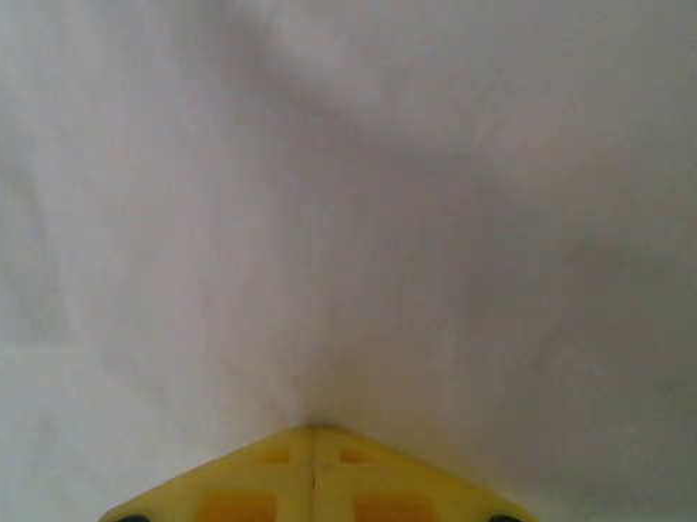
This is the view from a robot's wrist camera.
Operator: I'm trying to tell which is farther from the camera, the spot at <672, 340> or the spot at <124, 441>.
Robot: Farther: the spot at <124, 441>
Operator: Identify the one closer to the camera: the spot at <226, 373> or the spot at <373, 16>.
Robot: The spot at <373, 16>.
Operator: depth of the spot at <393, 96>
Use cm.
Robot: The spot at <393, 96> sits about 7.4 centimeters away.
